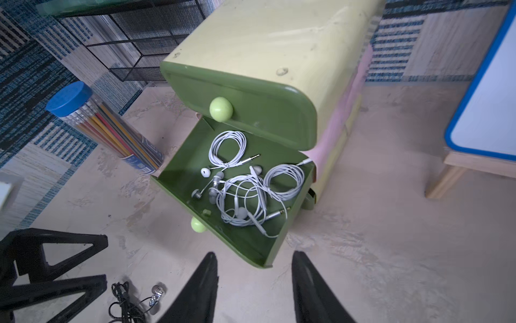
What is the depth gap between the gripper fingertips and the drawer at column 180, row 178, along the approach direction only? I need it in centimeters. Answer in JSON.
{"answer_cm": 19.4}
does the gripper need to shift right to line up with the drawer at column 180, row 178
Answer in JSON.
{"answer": false}
